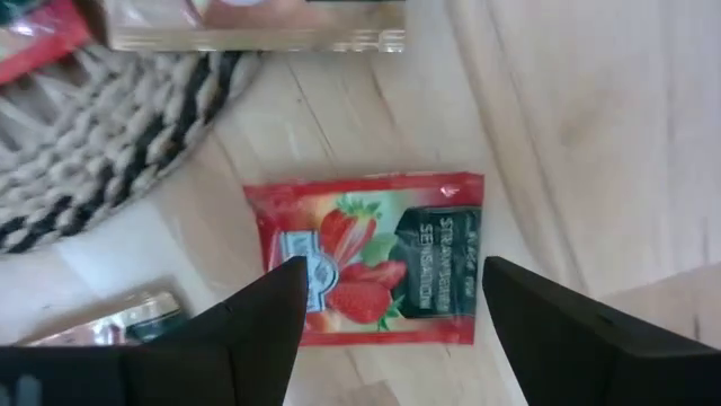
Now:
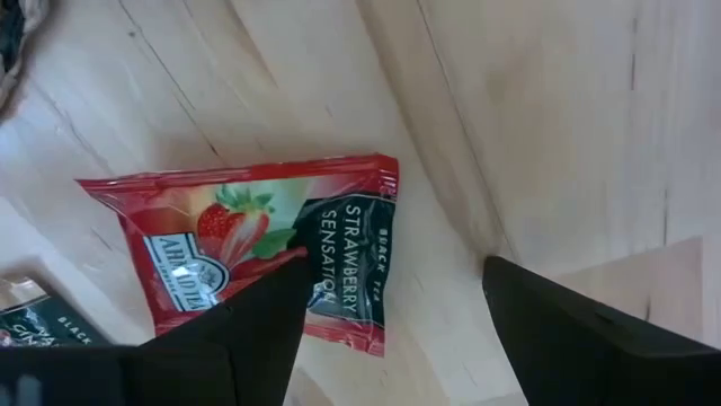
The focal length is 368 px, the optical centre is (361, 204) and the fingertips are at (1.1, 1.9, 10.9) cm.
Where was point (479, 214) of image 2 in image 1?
[553, 244]
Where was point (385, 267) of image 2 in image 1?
[473, 265]
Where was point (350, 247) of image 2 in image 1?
[444, 251]
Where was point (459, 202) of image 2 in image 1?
[536, 232]
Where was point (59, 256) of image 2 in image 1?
[193, 273]
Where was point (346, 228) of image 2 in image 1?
[441, 235]
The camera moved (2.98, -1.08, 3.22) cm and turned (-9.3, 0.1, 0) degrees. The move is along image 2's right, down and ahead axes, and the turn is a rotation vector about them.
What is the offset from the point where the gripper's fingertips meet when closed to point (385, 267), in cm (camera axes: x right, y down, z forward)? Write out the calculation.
Same point in image 1: (473, 265)
Lens distortion: small
With the camera's turn undone = (473, 265) rotated by (9.3, -0.1, 0) degrees = (471, 205)
Parallax in x = 471 - 385 = 86 px
Pixels from centre = 471 - 361 = 110 px
Depth = (focal length * move right - pixels from centre * move ahead) / parallax = (368 * 2.98 - 110 * 3.22) / 86 = (1096.64 - 354.2) / 86 = 742.44 / 86 = 8.6 cm
Right of the camera = (x - centre x) * depth / focal length = (385 - 361) * 8.6 / 368 = 0.6 cm
Down from the camera = (y - centre y) * depth / focal length = (267 - 204) * 8.6 / 368 = 1.5 cm
From the fingertips = (right, down, depth) - fingertips = (0.6, 1.5, 8.6) - (1.1, 1.9, 10.9) = (-0.5, -0.4, -2.3) cm
If I closed now, would that point be between the fingertips? maybe
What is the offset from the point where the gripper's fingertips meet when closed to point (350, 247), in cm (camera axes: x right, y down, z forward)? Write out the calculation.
Same point in image 1: (444, 251)
Lens distortion: small
With the camera's turn undone = (444, 251) rotated by (9.3, -0.1, 0) degrees = (443, 191)
Parallax in x = 443 - 350 = 93 px
Pixels from centre = 443 - 361 = 82 px
Depth = (focal length * move right - pixels from centre * move ahead) / parallax = (368 * 2.98 - 82 * 3.22) / 93 = (1096.64 - 264.04) / 93 = 832.6 / 93 = 9.0 cm
Right of the camera = (x - centre x) * depth / focal length = (350 - 361) * 9.0 / 368 = -0.3 cm
Down from the camera = (y - centre y) * depth / focal length = (247 - 204) * 9.0 / 368 = 1.1 cm
From the fingertips = (right, down, depth) - fingertips = (-0.3, 1.1, 9.0) - (1.1, 1.9, 10.9) = (-1.4, -0.8, -1.9) cm
If I closed now, would that point be between the fingertips? maybe
